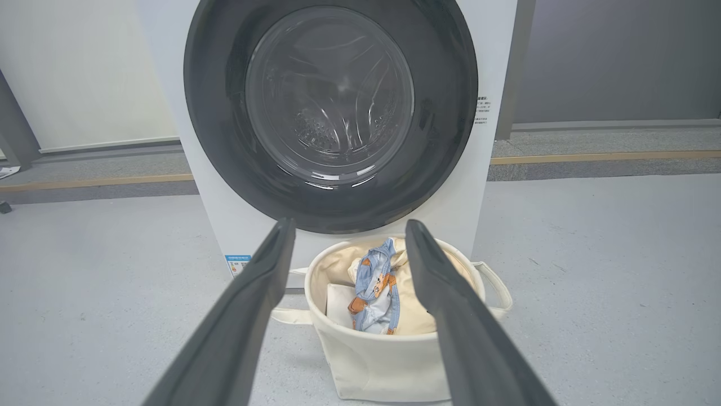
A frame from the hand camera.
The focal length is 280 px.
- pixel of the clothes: [374, 292]
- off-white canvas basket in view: true
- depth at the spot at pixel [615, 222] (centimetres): 95.5
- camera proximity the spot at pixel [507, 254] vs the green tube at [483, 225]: not in frame
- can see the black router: false
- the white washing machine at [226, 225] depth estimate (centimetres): 64.0
